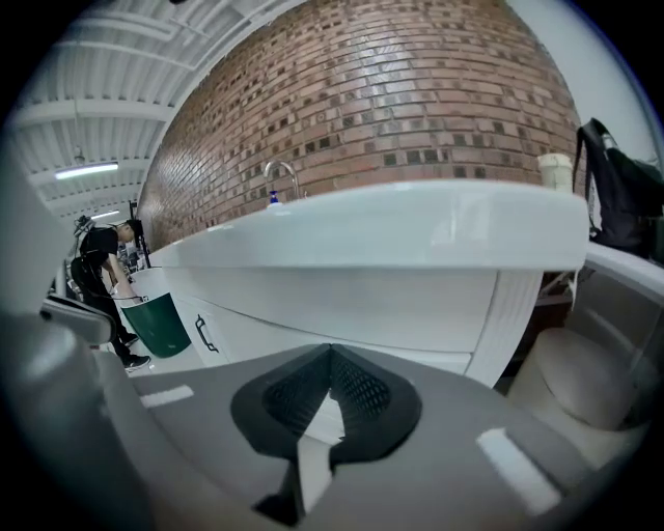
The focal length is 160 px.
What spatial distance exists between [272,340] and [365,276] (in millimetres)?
191

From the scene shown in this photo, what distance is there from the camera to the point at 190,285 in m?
0.313

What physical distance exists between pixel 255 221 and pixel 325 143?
603 millimetres

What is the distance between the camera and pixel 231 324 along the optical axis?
26.8 centimetres

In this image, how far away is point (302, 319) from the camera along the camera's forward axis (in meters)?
0.173

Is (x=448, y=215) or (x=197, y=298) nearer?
(x=448, y=215)

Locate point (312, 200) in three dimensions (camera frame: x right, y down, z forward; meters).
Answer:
(-0.013, -0.042, 0.098)

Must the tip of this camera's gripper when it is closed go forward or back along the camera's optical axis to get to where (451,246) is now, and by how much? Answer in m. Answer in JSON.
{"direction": "back", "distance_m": 0.036}

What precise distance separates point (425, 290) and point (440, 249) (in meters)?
0.048

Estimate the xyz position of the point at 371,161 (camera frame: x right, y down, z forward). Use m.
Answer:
(0.137, -0.368, 0.492)

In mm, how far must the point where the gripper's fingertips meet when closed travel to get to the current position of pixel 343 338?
60

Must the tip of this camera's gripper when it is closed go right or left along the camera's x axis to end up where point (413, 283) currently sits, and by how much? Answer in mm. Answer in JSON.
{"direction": "right", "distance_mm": 68}

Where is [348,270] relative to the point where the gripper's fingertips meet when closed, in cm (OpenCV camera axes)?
(1.9, -4.8, 2.2)

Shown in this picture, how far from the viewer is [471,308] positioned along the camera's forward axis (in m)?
0.098

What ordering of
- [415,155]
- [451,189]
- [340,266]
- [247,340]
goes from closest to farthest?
[451,189] < [340,266] < [247,340] < [415,155]

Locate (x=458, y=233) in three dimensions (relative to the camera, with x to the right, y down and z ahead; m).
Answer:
(0.064, -0.016, 0.068)

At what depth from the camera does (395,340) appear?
0.439ft

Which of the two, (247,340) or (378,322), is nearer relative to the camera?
(378,322)

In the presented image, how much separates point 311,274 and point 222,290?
19.6cm

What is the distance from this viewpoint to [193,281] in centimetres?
29.2

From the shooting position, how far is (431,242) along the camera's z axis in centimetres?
7.5

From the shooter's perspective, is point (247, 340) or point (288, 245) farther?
point (247, 340)

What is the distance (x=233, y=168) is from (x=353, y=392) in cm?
106.9

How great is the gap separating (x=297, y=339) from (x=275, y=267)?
12.2 cm

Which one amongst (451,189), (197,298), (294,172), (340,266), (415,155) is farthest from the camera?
(294,172)

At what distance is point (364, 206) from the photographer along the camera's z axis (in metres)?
0.083

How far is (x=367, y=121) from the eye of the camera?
44.9cm
